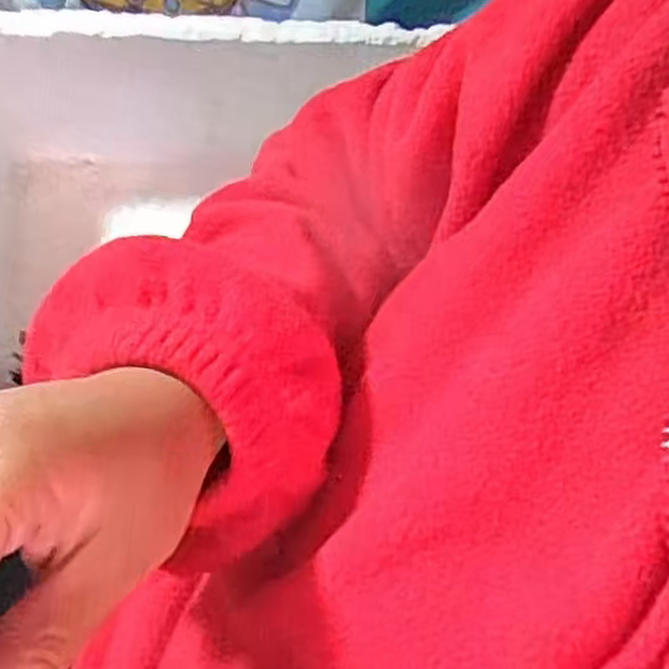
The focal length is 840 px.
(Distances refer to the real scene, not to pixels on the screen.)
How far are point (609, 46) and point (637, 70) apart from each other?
0.056 feet

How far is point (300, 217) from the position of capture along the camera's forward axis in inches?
13.55

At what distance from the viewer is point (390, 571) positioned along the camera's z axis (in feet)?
0.847

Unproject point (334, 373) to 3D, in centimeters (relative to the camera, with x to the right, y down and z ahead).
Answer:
(-0.1, 1.3, 29.4)

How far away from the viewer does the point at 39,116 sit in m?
0.677

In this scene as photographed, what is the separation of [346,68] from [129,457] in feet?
1.653

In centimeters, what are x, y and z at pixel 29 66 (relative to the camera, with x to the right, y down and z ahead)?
(-23.6, -20.7, 61.5)

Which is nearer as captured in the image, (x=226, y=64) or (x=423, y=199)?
(x=423, y=199)

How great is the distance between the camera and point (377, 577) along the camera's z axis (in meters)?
0.261

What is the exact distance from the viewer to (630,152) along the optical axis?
0.238m

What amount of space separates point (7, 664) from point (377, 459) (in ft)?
0.420

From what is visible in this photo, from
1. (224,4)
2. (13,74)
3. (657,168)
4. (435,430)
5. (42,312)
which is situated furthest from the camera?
(224,4)

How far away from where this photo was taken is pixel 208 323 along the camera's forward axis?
0.892 feet

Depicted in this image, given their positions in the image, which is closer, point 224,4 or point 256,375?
point 256,375

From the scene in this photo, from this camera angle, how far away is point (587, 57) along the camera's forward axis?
0.860 feet

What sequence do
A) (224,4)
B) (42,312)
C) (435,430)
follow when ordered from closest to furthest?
(435,430) < (42,312) < (224,4)

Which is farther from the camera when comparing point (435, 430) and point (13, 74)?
point (13, 74)

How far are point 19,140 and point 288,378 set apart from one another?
1.721 ft

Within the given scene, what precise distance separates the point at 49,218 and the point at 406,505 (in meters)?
0.614

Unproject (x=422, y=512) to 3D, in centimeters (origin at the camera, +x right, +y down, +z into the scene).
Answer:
(2.5, 5.1, 25.5)

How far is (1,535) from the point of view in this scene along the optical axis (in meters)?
0.184

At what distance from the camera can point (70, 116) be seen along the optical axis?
0.692m

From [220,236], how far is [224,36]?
333 mm
